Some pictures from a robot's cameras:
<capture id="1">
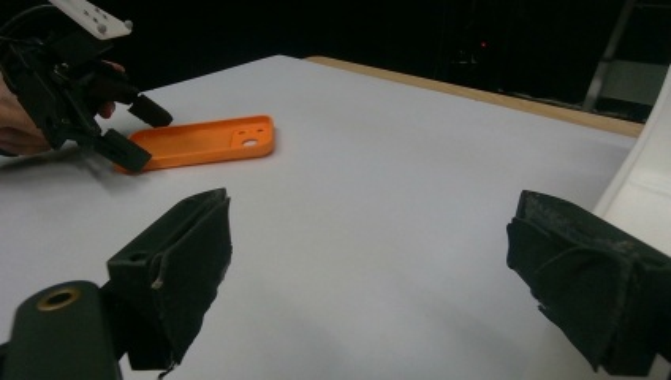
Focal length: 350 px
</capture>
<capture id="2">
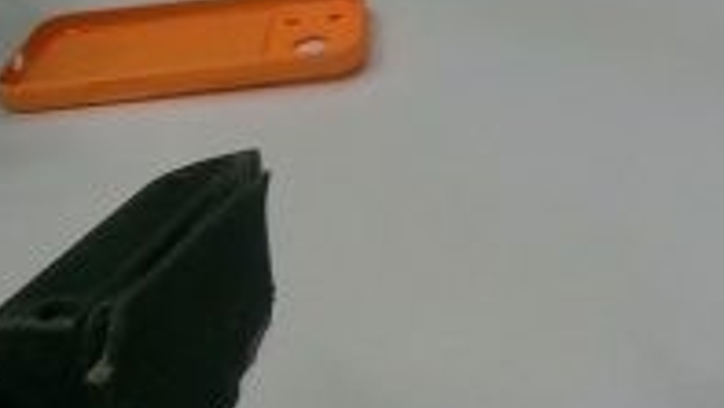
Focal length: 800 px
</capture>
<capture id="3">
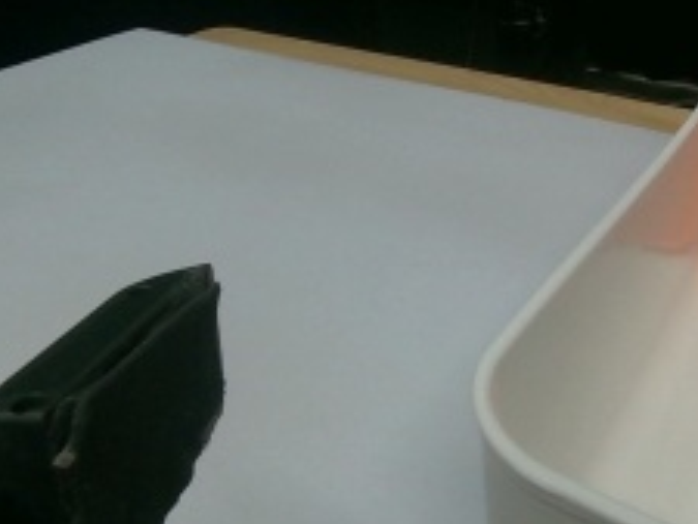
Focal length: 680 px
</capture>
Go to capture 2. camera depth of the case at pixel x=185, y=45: 384 millimetres
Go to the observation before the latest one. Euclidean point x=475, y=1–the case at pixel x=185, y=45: 138 millimetres
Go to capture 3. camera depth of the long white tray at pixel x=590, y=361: 169 millimetres
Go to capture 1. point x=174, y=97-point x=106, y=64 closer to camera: point x=106, y=64
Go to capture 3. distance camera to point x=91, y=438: 66 millimetres
